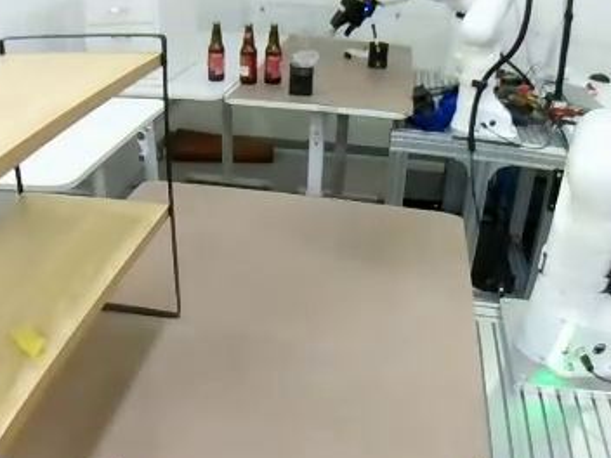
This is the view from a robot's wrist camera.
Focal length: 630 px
Prompt: In this picture, how far from the camera is the spot at (473, 122), in meters? Answer in JSON.
Response: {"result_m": 1.94}

Prompt: In this picture, how far from the camera is the spot at (505, 49), in meters? Answer in JSON.
Response: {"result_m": 1.86}

Prompt: In this picture, how far from the camera is the spot at (224, 359), in meters? Answer in JSON.
Response: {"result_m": 0.73}

Prompt: In this picture, how far from the camera is the spot at (389, 438), in meters? Answer in JSON.
Response: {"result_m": 0.63}

Prompt: In this picture, how far from the camera is the spot at (261, 127), in meters? Answer in JSON.
Response: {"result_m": 3.81}

Prompt: In this picture, how far from the camera is the spot at (512, 198), in meters? Answer in JSON.
Response: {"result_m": 2.63}

Prompt: Give the depth of the spot at (217, 163) relative to the camera. I need it in meters. Answer in JSON.
Response: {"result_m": 3.48}

